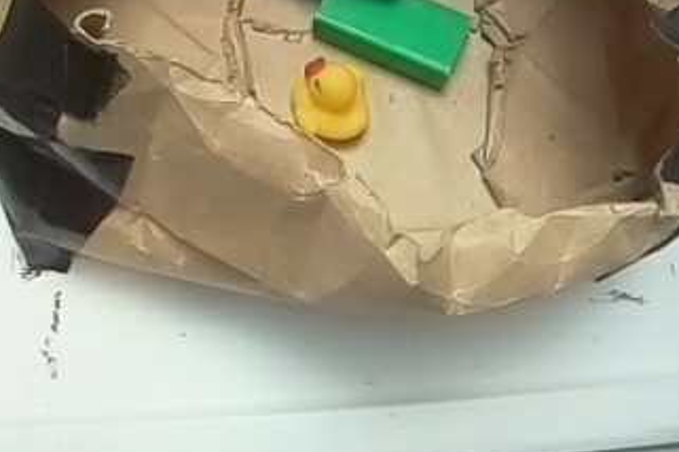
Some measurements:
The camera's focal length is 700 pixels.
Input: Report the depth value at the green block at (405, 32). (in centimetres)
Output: 28.8 centimetres
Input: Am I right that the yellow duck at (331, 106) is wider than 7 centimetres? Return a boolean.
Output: false
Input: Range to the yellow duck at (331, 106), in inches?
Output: 11.1 inches
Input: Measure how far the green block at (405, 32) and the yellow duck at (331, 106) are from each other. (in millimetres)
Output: 46 millimetres
